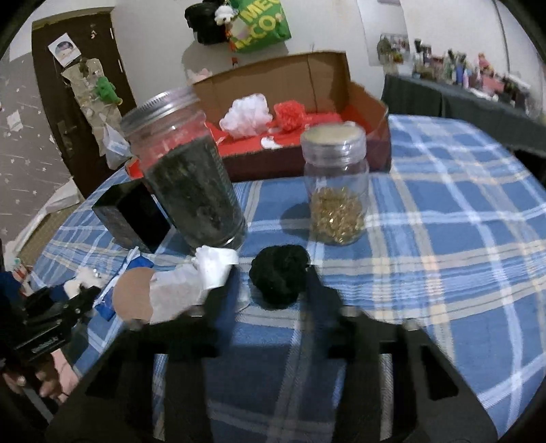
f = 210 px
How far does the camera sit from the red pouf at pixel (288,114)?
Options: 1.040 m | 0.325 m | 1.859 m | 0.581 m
0.325 m
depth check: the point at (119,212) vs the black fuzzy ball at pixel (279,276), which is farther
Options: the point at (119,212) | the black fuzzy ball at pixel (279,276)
the point at (119,212)
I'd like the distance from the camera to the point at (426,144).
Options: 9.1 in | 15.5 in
9.1 in
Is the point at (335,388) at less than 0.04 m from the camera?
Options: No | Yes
No
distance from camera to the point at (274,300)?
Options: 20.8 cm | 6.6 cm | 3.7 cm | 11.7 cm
11.7 cm
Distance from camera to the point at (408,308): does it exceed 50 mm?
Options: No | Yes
Yes
